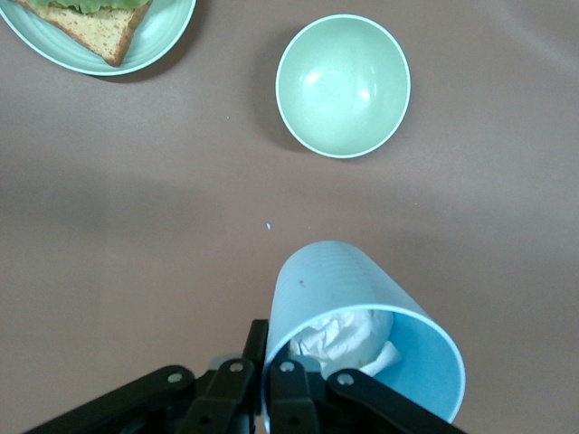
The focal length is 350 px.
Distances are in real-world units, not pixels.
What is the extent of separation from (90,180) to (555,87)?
555 millimetres

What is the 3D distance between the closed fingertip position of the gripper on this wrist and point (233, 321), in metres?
0.30

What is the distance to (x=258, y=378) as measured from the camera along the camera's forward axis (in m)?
0.13

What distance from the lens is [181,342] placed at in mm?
447

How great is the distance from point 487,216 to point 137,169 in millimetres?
431

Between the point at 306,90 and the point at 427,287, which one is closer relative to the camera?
the point at 306,90

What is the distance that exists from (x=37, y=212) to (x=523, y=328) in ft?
2.10

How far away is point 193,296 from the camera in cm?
43.5

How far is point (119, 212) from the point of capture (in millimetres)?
405

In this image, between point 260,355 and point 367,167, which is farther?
point 367,167

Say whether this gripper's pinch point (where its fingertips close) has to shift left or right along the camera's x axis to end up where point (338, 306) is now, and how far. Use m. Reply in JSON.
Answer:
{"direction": "right", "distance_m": 0.026}

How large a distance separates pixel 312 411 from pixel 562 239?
0.51 metres

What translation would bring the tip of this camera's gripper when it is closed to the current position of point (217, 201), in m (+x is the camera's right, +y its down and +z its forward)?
(-0.077, -0.085, 0.248)

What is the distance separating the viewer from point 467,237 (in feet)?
1.47

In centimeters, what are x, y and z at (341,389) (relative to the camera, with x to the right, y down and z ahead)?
(1.5, 5.1, 10.5)

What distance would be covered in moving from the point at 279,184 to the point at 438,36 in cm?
24.6

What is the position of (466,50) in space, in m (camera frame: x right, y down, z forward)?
(0.199, -0.195, 0.398)

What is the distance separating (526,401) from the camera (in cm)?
51.4

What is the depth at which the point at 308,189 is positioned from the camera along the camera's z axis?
16.46 inches

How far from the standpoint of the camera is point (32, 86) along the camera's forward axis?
0.37 metres

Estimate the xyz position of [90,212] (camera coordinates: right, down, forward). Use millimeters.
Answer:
(-232, -10, 402)

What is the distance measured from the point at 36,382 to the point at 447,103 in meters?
0.61

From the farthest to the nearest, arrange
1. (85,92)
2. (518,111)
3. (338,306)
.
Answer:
(518,111) → (85,92) → (338,306)

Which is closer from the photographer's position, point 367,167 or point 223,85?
point 223,85

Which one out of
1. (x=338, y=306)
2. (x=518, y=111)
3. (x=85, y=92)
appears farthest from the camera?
(x=518, y=111)

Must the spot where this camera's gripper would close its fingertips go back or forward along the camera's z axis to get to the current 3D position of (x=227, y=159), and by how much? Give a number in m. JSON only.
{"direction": "forward", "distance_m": 0.238}

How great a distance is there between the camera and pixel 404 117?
0.41m
